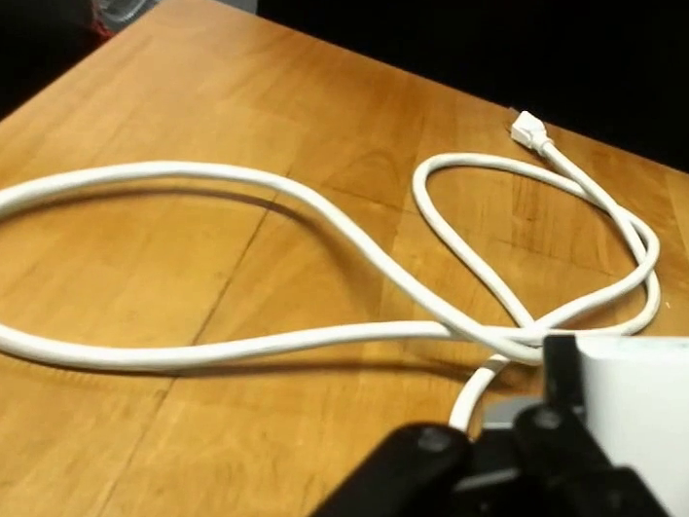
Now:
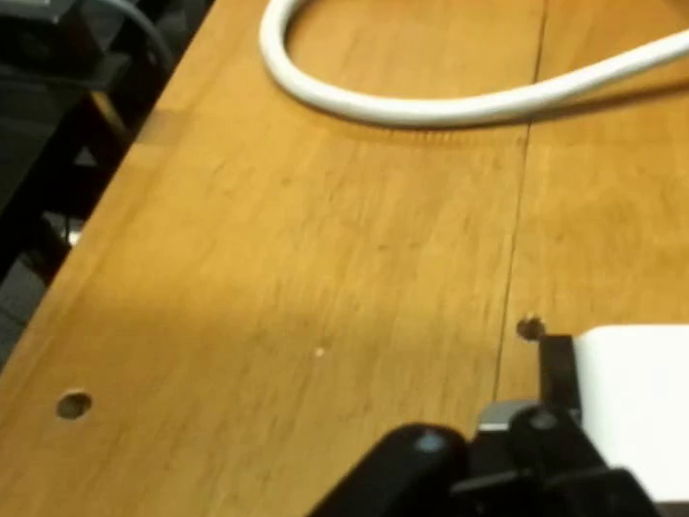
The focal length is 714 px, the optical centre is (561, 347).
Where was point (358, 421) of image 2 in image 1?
out of view
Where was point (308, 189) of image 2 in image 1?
out of view
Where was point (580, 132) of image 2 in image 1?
[220, 393]
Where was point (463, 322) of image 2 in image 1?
out of view
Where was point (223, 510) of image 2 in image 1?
out of view
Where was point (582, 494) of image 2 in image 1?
on the gripper
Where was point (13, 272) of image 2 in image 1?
out of view
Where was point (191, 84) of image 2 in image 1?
out of view
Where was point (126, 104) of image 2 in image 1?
out of view
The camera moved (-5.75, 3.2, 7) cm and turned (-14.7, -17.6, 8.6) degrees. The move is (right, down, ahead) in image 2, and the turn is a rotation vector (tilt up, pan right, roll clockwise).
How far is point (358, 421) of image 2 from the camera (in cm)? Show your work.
In image 1: out of view, so can't triangulate
Depth ≈ 20.0 cm
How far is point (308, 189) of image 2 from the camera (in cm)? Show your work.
In image 1: out of view, so can't triangulate
Depth ≈ 25.0 cm
